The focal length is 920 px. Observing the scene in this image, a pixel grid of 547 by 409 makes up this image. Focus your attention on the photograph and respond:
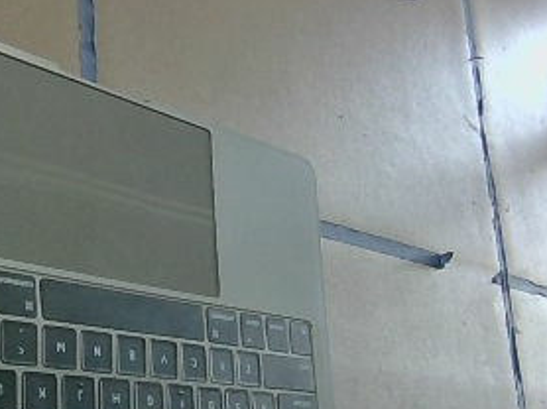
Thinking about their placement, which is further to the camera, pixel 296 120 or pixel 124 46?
pixel 296 120

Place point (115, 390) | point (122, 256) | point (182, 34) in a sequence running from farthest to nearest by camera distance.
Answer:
1. point (182, 34)
2. point (122, 256)
3. point (115, 390)

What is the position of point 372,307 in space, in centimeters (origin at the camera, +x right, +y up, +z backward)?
(5.8, -6.1, -55.0)

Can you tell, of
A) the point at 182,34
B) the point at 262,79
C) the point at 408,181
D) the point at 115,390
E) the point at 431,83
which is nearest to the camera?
the point at 115,390

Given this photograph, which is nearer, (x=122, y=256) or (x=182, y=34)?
(x=122, y=256)

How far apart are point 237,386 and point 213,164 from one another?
0.358 feet

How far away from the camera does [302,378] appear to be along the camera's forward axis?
0.461 meters

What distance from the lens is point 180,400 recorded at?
390 millimetres

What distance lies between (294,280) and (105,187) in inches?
5.18

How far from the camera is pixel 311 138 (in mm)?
543

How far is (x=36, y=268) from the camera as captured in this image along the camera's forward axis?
34.8cm

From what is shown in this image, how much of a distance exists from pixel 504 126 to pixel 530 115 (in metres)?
0.060

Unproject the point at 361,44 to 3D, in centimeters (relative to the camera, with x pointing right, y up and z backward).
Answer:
(5.5, 10.3, -61.6)

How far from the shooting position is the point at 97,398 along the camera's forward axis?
35.5 centimetres

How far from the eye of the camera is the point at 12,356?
32.7 centimetres

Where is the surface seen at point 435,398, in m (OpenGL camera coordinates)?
(0.100, -0.121, -0.581)

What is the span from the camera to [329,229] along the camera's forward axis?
534mm

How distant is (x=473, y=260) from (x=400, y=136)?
0.109m

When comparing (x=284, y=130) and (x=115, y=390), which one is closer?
(x=115, y=390)

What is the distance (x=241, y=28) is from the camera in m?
0.513

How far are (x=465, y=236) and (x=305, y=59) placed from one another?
0.634ft

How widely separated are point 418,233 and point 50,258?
12.53 inches

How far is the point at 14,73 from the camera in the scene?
366mm
